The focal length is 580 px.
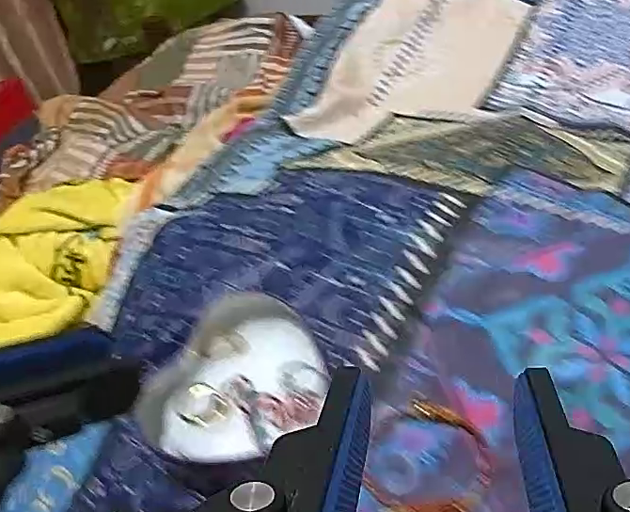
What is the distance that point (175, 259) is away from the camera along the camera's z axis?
375 millimetres

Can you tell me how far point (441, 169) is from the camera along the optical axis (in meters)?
0.364

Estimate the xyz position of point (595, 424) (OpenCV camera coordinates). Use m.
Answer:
(0.121, 0.076, 0.227)

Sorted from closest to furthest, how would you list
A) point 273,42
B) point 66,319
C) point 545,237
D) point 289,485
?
point 289,485 → point 545,237 → point 66,319 → point 273,42

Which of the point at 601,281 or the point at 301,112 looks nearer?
the point at 601,281

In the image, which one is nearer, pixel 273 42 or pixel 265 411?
pixel 265 411

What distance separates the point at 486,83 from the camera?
553 mm

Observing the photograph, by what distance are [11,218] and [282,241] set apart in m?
0.361

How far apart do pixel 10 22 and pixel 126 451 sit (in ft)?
5.734

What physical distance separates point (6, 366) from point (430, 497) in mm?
175

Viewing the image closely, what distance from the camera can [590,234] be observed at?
0.289m

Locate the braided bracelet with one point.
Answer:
(427, 475)

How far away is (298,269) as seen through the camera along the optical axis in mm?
330

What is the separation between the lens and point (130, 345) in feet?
1.174

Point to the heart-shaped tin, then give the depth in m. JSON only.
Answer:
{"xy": [233, 384], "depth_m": 0.276}

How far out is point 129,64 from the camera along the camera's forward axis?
165.2cm

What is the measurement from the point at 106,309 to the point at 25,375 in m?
0.242

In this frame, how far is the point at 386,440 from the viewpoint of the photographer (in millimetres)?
260

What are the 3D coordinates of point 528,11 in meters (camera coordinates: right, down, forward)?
(0.235, -0.282, 0.589)
